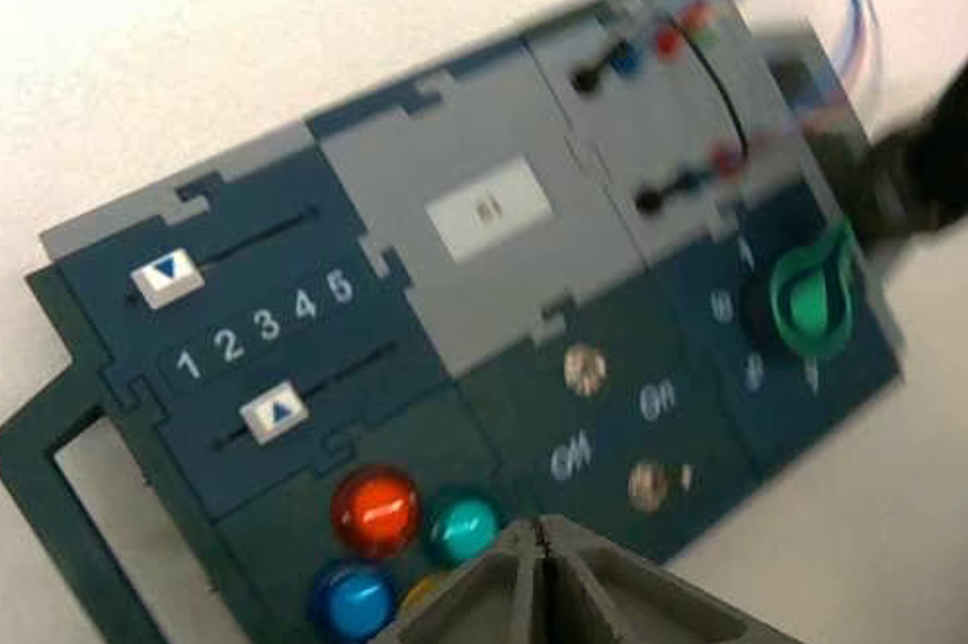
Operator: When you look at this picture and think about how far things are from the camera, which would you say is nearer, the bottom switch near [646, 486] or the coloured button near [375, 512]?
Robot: The coloured button.
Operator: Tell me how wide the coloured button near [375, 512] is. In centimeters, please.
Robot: 3.1 centimeters.
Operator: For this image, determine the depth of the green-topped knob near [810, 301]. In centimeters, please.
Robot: 36.2 centimeters.
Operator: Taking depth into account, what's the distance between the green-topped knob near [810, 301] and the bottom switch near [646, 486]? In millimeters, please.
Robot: 109 millimeters.
